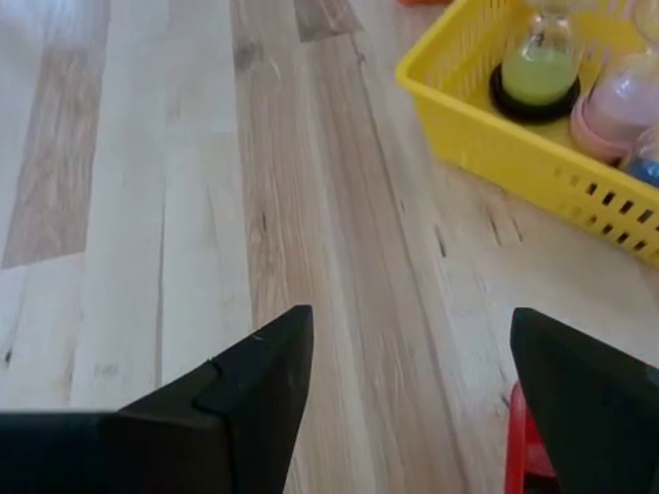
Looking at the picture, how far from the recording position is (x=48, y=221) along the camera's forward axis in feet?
0.854

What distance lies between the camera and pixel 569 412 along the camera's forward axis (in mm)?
76

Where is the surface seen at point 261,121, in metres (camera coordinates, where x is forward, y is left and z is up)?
(0.262, 0.038, 0.072)

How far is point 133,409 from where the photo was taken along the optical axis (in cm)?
6.1

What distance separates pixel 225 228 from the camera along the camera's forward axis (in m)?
0.236

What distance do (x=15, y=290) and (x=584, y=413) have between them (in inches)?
10.55

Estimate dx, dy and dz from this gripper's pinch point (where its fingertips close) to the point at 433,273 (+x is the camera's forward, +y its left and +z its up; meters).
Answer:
(0.095, -0.027, 0.007)

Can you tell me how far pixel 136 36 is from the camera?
0.317 meters

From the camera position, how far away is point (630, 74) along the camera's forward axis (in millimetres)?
180

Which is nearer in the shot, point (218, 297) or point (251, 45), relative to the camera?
point (218, 297)

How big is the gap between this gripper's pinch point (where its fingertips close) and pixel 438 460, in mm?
92

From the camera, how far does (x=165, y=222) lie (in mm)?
245

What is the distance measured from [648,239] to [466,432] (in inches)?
4.17

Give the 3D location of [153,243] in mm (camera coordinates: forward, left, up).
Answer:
(241, 91, 2)

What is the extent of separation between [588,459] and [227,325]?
168 millimetres

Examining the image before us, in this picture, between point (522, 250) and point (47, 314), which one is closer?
point (522, 250)

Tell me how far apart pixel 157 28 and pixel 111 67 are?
0.137 feet

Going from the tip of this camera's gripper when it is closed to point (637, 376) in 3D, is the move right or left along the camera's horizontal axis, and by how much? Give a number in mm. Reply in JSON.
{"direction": "right", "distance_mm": 27}

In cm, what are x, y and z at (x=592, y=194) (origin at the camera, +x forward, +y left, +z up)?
(16.5, -10.3, 2.1)

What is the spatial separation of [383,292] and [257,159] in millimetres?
105

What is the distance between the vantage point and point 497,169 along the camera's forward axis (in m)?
0.197

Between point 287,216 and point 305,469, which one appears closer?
point 305,469

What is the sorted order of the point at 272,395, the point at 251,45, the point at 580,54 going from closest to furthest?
1. the point at 272,395
2. the point at 580,54
3. the point at 251,45

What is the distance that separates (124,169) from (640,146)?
261 millimetres

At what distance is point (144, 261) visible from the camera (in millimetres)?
237

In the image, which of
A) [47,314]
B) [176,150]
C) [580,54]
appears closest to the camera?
[580,54]

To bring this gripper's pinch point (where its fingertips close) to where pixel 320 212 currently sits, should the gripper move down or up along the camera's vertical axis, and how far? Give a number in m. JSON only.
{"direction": "up", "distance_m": 0.037}
